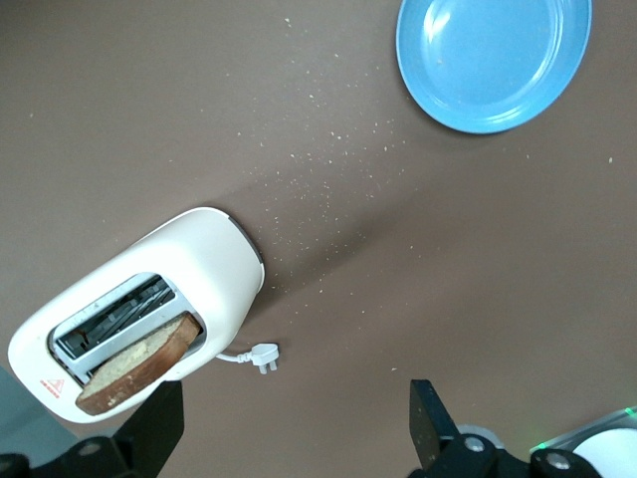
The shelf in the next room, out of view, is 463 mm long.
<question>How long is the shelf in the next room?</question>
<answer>The shelf in the next room is 463 mm long.</answer>
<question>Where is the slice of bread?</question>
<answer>The slice of bread is in one of the toaster's slots.</answer>
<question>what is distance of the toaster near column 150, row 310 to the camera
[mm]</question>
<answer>approximately 355 mm</answer>
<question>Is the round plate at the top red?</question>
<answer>No, the plate is blue.</answer>
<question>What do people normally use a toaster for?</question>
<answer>A toaster is normally used to brown slices of bread with heat.</answer>
